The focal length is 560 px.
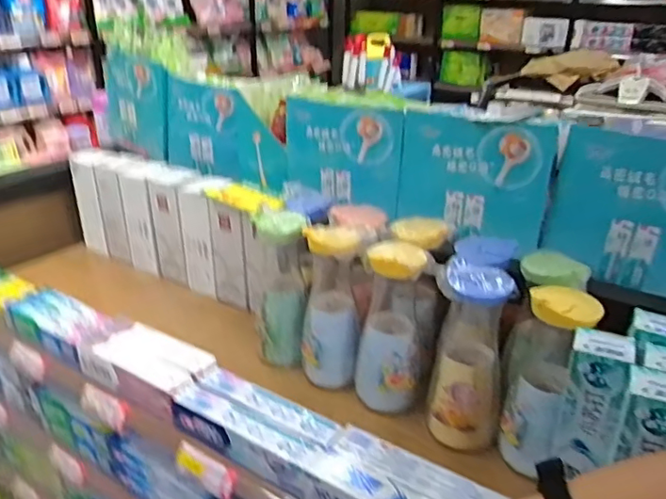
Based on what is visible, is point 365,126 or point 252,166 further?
point 252,166

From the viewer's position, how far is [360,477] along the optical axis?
0.610m

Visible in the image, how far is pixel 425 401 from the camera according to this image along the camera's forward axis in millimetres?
737

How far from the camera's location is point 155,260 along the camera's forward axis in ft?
3.692

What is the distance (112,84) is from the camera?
1256mm

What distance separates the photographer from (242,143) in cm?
105.5

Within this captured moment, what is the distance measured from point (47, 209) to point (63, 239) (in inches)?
3.37

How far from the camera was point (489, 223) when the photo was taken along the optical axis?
829 millimetres

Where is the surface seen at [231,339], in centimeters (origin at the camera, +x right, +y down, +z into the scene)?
(-18.0, 15.8, 98.3)

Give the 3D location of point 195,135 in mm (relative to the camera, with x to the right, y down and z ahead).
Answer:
(-283, -235, 1143)

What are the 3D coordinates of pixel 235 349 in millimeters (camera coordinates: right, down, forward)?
(-169, 173, 964)

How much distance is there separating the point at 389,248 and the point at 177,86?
2.174ft

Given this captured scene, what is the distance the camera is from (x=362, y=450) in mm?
645

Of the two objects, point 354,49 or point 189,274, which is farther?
point 354,49

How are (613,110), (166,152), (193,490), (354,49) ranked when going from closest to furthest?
(193,490) < (166,152) < (613,110) < (354,49)

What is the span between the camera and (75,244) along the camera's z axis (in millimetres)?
1295

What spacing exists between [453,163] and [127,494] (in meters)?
0.736

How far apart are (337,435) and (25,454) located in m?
0.798

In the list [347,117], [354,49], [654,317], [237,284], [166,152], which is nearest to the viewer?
[654,317]

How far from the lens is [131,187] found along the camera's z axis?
1.074 m

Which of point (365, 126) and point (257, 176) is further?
point (257, 176)

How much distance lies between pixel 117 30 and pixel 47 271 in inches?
21.94

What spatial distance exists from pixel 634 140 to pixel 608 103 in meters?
1.934
